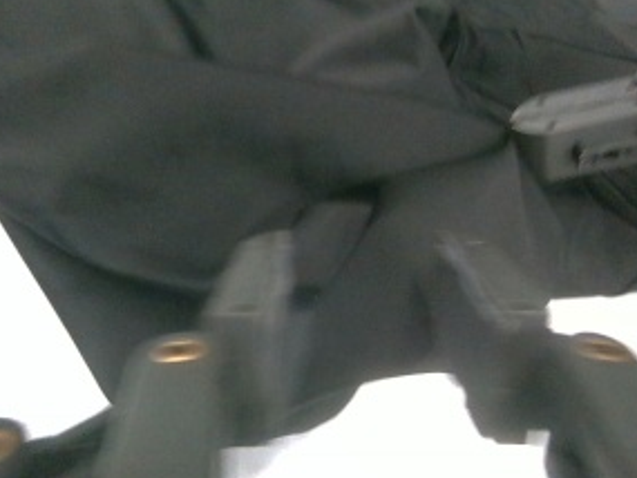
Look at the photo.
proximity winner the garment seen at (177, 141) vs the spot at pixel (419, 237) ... the garment seen at (177, 141)
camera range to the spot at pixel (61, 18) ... 5.8 inches
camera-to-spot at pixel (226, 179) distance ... 4.9 inches
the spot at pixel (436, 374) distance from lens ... 5.4 inches
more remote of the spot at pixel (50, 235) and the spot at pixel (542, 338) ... the spot at pixel (50, 235)
